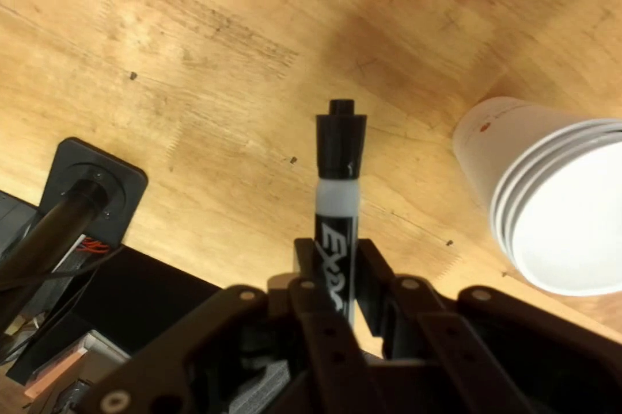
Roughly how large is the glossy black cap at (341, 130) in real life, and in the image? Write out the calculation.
True span ≈ 3.0 cm
Edges: (341, 99), (341, 179)
Apparent span = 179 - 99 = 80 px
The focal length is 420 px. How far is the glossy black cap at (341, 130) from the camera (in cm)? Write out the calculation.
Depth = focal length · true span / apparent span = 420 · 3.0 / 80 = 15.8 cm
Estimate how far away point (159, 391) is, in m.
0.085
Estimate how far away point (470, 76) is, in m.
0.304
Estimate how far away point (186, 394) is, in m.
0.086
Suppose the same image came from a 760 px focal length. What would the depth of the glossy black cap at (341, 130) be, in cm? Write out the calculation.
Depth = focal length · true span / apparent span = 760 · 3.0 / 80 = 28.5 cm
